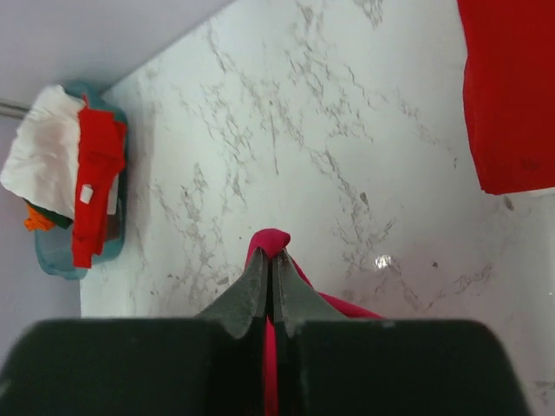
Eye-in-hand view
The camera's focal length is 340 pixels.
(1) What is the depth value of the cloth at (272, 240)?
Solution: 0.154 m
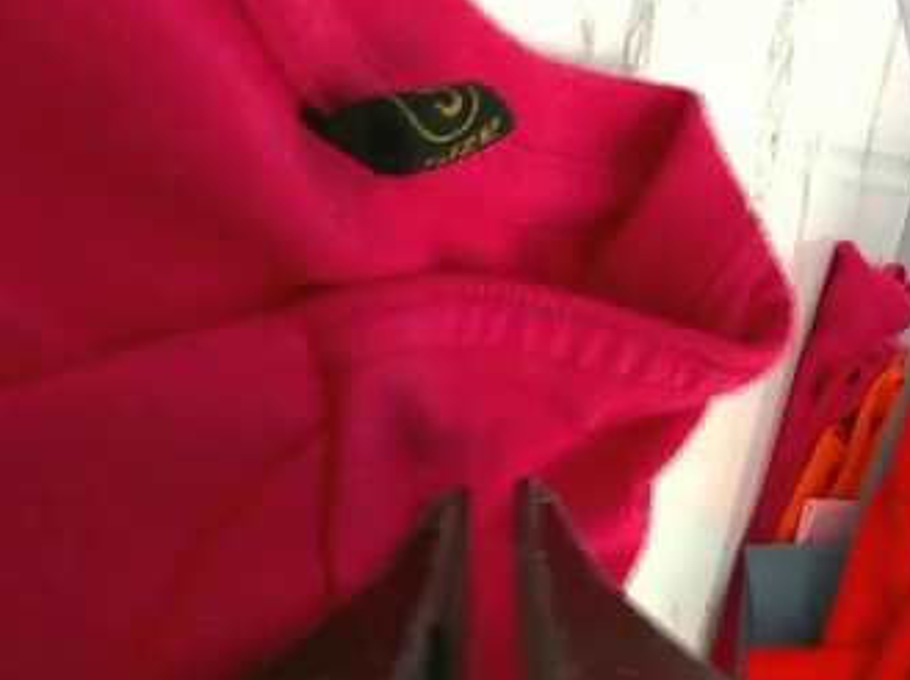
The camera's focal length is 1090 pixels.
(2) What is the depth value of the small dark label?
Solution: 0.107 m
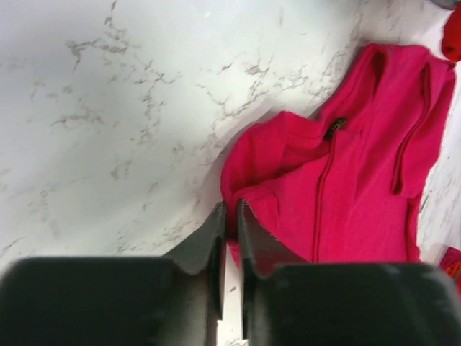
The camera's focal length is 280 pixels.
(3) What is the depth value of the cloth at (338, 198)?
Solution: 0.245 m
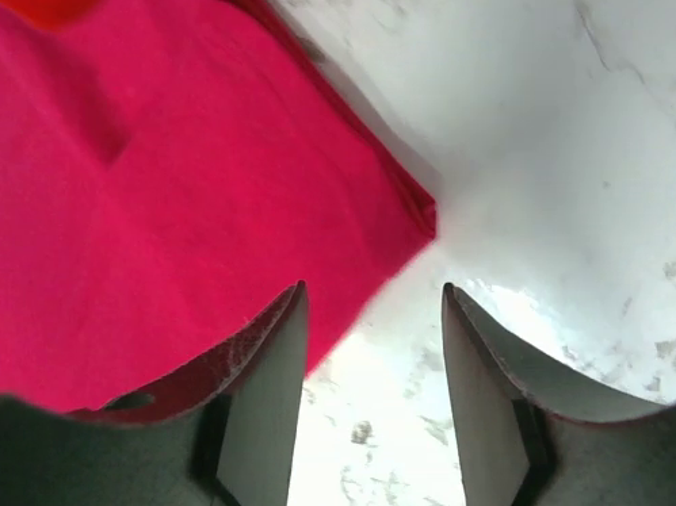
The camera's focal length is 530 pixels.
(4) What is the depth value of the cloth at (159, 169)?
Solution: 0.230 m
